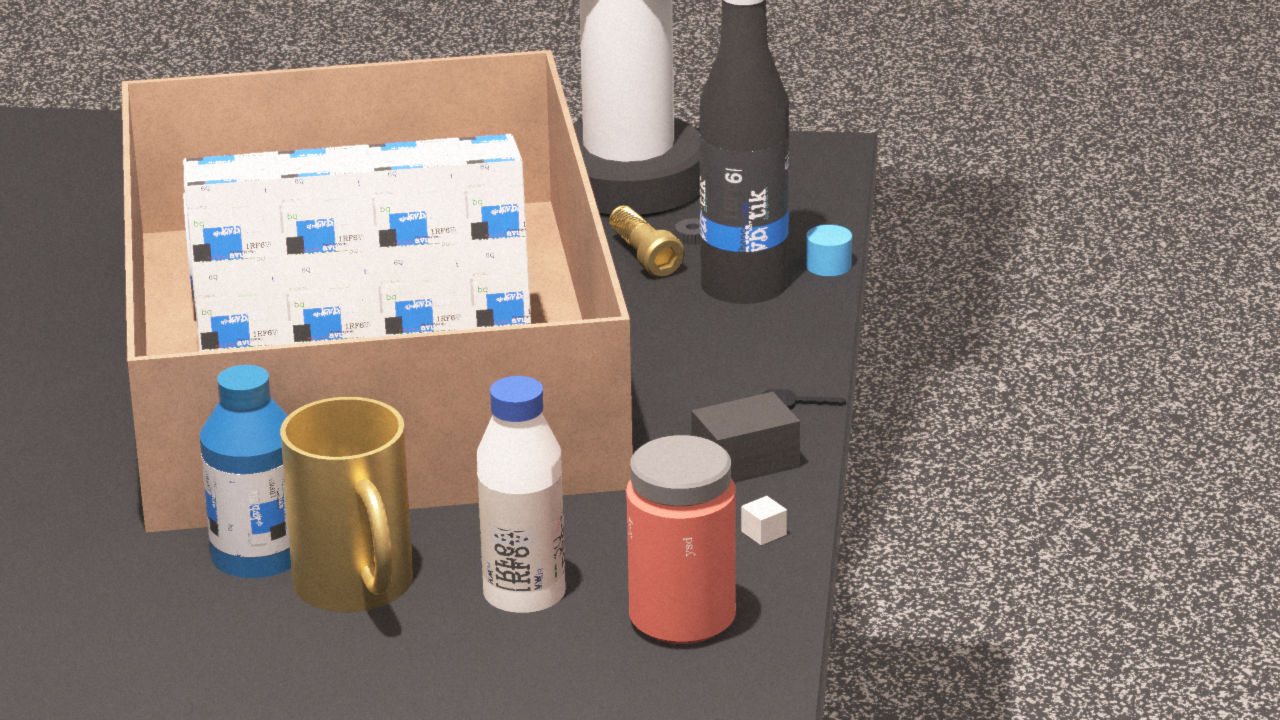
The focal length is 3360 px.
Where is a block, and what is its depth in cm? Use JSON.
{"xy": [752, 434], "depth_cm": 207.7}
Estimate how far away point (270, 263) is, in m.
2.13
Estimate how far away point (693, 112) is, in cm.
418.3
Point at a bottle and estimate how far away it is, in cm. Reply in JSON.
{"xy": [245, 477], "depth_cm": 196.9}
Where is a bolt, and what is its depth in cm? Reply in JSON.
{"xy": [648, 242], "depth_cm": 231.3}
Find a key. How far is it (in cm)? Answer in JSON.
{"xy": [794, 399], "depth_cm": 217.0}
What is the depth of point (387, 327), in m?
2.15
